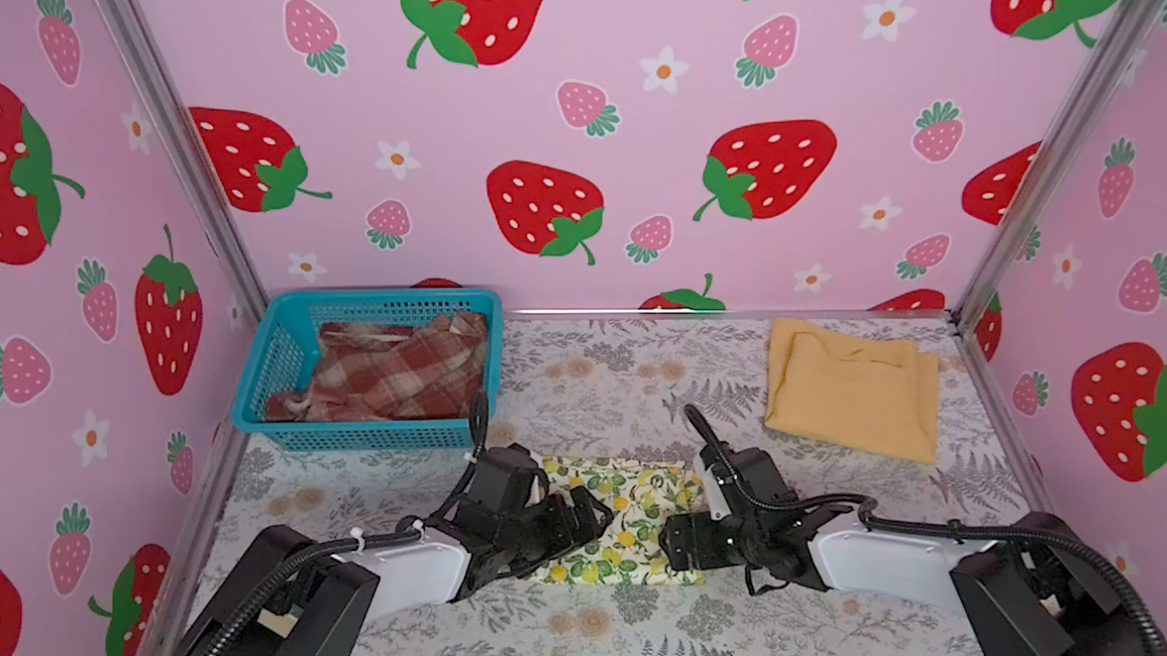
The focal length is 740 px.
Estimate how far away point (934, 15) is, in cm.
90.6
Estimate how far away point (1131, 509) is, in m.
0.90
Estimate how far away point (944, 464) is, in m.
1.06
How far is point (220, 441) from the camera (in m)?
1.13
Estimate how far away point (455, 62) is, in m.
0.94
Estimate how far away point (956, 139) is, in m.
1.04
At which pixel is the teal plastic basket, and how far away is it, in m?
(288, 340), 1.134 m
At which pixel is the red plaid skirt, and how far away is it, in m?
(426, 370), 1.107 m
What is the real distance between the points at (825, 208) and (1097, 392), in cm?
44.2
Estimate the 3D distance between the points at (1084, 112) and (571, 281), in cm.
73.9
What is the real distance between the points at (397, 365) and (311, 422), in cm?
16.6
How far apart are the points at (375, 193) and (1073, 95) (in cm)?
96.7
